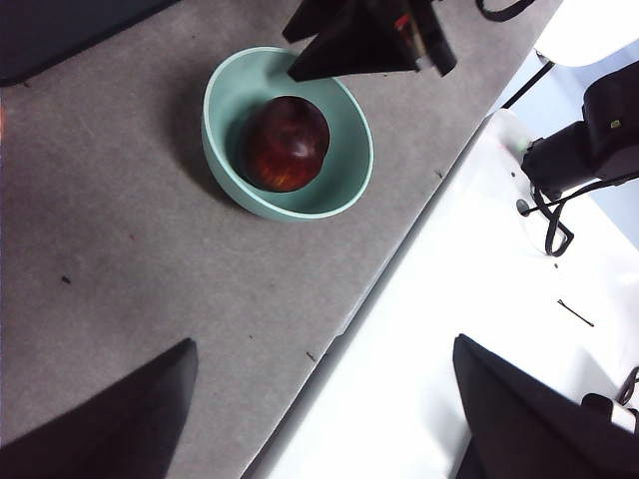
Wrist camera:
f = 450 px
Measured left/right from the fingertips, the teal bowl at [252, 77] sits 5 centimetres to the left.
Seen from the camera, the teal bowl lies at a depth of 32 centimetres.
